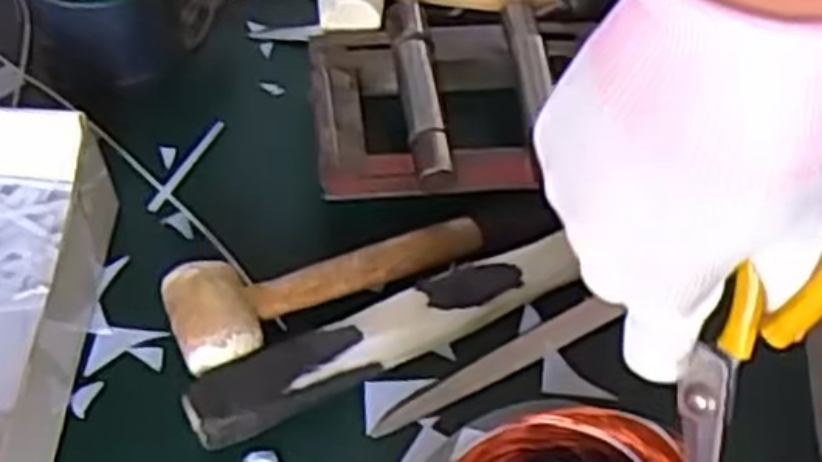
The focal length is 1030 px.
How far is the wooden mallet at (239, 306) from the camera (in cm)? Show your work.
Edge pixels: (176, 344), (476, 221)
Actual size ≈ 18.2 cm
Apparent size = sqrt((476 - 176)^2 + (344 - 221)^2) = 324 px
Distance = focal length * actual size / apparent size = 1030 * 18.2 / 324 = 57.9 cm
